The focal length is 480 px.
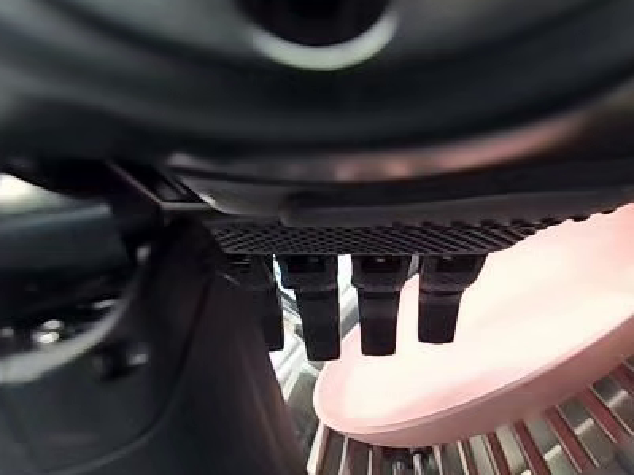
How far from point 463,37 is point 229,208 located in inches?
1.48

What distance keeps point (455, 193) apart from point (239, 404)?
4.2cm

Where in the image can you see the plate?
[547, 302]

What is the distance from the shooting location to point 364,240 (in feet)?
0.284

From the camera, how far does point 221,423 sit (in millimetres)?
64

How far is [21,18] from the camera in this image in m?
0.050

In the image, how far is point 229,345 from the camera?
0.222 ft

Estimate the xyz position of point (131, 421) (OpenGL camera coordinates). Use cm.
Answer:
(-2.1, -2.1, -5.5)

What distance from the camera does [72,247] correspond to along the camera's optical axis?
0.059m

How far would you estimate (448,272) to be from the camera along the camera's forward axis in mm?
127

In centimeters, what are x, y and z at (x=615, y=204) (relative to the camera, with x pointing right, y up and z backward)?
(4.2, 0.5, -6.5)

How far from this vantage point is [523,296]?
0.246 meters

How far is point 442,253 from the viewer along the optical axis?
9.9cm

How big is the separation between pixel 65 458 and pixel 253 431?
0.025 m
